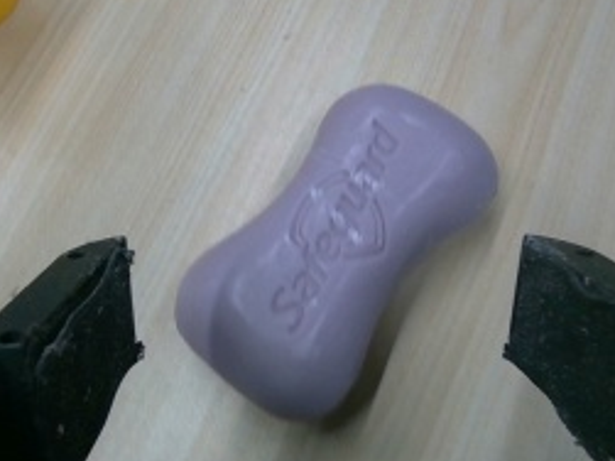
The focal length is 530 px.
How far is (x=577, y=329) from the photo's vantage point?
0.081 meters

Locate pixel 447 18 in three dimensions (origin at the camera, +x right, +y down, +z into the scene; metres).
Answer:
(0.050, -0.076, 0.192)

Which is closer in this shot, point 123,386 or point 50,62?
point 123,386

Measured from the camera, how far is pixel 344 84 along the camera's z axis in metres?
0.183

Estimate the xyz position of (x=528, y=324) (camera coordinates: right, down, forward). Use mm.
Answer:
(37, 16, 92)

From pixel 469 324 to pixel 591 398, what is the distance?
0.073 meters

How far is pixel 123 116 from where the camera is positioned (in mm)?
182

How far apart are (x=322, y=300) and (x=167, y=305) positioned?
56 mm

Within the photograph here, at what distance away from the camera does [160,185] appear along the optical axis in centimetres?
17.1

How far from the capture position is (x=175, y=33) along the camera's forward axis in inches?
7.68

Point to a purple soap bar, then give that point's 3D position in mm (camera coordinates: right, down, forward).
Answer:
(339, 243), at (7, 3, 125)

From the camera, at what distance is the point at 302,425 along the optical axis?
0.464 ft

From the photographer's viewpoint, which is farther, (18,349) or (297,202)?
(297,202)

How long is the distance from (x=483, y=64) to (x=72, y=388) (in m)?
0.165

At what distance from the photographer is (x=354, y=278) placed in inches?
4.85

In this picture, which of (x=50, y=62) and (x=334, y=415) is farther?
(x=50, y=62)

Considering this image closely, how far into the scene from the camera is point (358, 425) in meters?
0.141

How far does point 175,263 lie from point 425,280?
74 millimetres
